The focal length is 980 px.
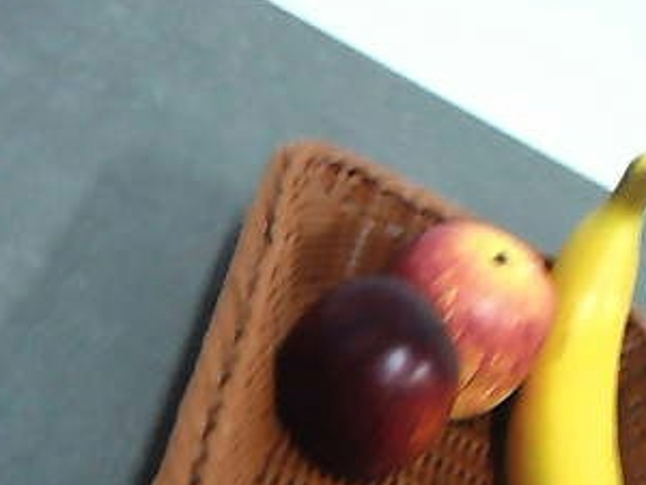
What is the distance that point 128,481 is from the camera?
297 mm

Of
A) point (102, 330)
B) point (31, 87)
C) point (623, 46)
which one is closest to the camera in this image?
point (102, 330)

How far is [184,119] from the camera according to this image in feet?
1.669

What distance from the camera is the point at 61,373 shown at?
0.321 metres

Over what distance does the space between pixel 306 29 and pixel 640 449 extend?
0.423 m

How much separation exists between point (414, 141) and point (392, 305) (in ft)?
1.100

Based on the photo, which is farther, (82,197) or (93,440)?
(82,197)

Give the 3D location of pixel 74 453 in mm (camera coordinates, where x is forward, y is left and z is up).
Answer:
(296, 75, -64)

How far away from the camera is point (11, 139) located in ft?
1.374

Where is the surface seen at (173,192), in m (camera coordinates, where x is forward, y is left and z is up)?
(0.445, 0.067, 0.022)

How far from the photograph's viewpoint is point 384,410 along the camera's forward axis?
313mm

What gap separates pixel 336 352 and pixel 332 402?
0.016 metres

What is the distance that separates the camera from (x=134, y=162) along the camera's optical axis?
1.477 feet

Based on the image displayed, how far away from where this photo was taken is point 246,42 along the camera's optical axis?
25.01 inches

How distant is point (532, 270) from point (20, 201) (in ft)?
0.656

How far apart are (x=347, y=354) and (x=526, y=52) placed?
463 millimetres

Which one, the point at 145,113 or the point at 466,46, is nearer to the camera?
the point at 145,113

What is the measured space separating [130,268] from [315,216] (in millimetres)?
79

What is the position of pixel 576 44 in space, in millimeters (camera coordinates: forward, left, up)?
(716, -183, 142)

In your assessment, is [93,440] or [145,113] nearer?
[93,440]

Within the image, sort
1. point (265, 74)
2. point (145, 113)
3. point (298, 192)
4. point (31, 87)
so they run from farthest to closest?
1. point (265, 74)
2. point (145, 113)
3. point (31, 87)
4. point (298, 192)

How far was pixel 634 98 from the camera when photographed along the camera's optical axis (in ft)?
2.402

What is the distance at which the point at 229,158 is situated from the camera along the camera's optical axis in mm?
500
